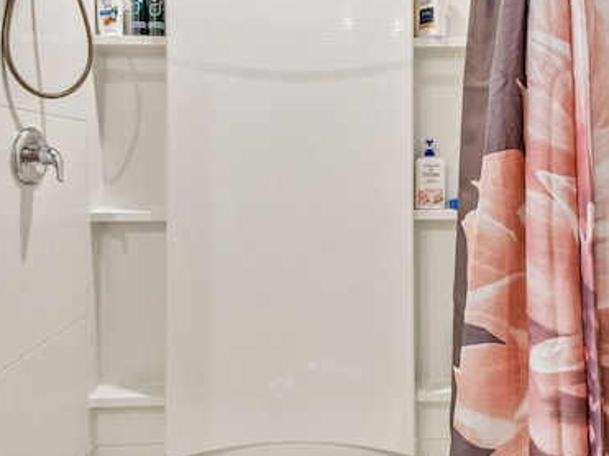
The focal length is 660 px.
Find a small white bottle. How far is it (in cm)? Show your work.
Location: (430, 179)
Opposite edges: (430, 140), (430, 209)
Apparent span = 209 - 140 = 69 px
Physical span: about 21.9 cm
Distance from the camera = focal length * physical span / apparent span = 660 * 21.9 / 69 = 209.5 cm
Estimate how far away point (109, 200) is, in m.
2.176
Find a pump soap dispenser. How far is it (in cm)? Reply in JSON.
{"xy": [432, 9], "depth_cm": 208.4}
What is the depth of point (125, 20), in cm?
215.2
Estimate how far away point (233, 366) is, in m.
2.069
